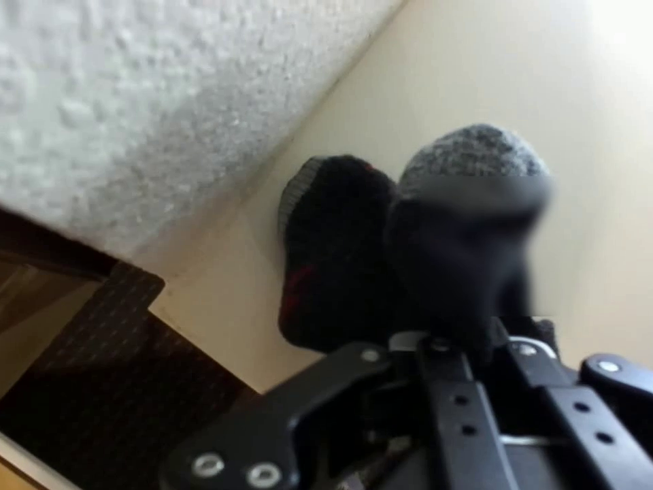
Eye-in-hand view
what is distance of point 608,24 to the camera
Use metres. Format: JSON
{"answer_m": 0.247}
Could you estimate how far point 612,64 is from the camera, in metres? Format: JSON
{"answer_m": 0.246}
Find which of point 637,193 and point 211,454 lies farther from the camera. Format: JSON
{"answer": "point 637,193"}
I want to know how far point 605,31 is from the camera. Use metres. Format: JSON
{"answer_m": 0.247}
Tell me if point 517,37 is farther away than point 354,356. Format: JSON
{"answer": true}
Quick check: how far is point 605,31 from point 354,356, in metres? Format: JSON
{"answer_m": 0.235}
Point 517,37 from point 637,193, distance, in metres? Format: JSON
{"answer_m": 0.099}
